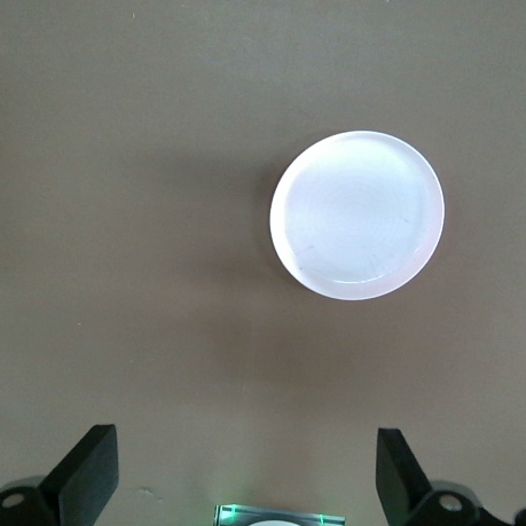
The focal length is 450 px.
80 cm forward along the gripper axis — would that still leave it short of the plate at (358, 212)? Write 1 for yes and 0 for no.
0
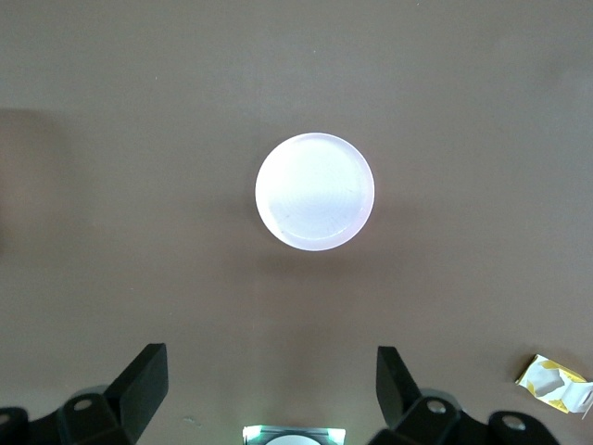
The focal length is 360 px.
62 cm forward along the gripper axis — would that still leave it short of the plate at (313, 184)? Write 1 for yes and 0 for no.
0
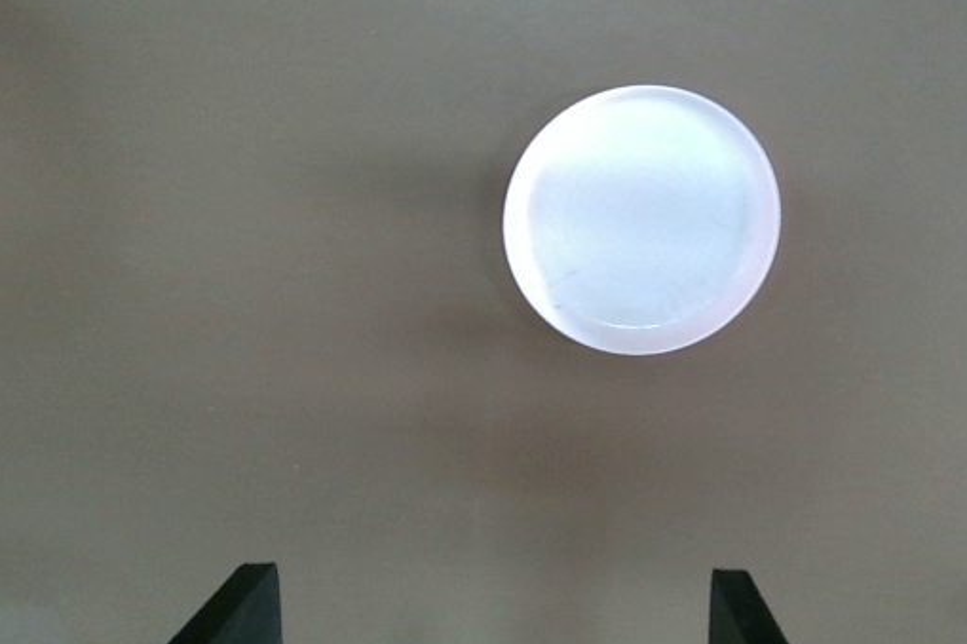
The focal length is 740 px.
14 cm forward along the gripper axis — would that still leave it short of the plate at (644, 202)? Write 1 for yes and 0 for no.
1
